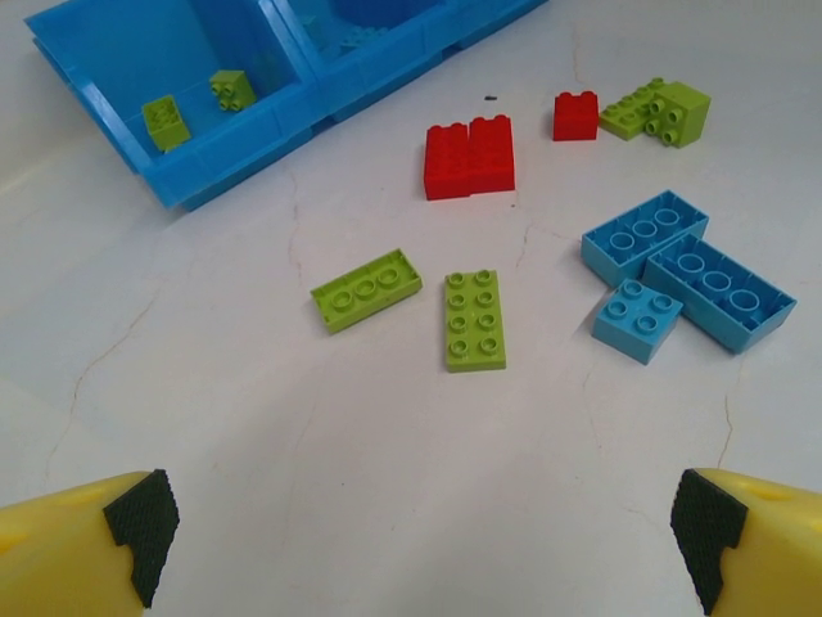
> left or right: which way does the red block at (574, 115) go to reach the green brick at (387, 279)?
Left.
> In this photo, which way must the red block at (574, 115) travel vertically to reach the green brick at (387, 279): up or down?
Down.
